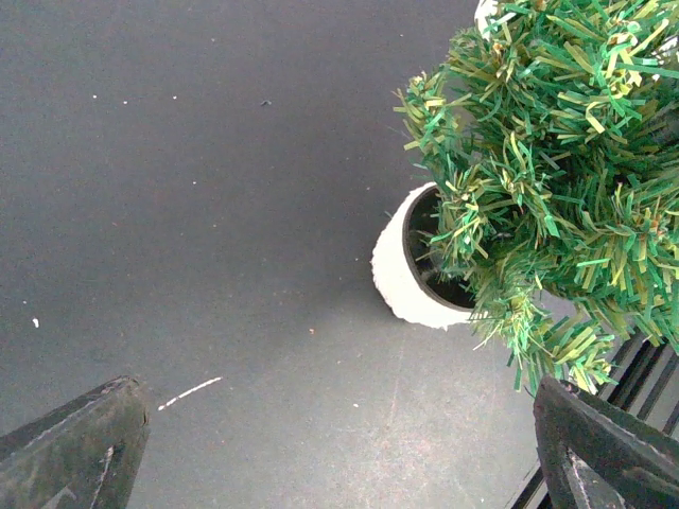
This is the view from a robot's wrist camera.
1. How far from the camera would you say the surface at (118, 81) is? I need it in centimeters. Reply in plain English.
The surface at (118, 81) appears at a camera distance of 31.6 cm.
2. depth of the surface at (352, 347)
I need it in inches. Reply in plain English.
The distance from the camera to the surface at (352, 347) is 12.4 in.
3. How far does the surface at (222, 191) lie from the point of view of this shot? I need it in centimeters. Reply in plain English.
From where the picture was taken, the surface at (222, 191) is about 31.7 cm away.
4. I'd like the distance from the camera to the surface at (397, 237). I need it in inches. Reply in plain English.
From the viewpoint of this photo, the surface at (397, 237) is 11.2 in away.
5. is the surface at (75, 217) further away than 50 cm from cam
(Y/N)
N
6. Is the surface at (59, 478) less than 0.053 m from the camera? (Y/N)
N
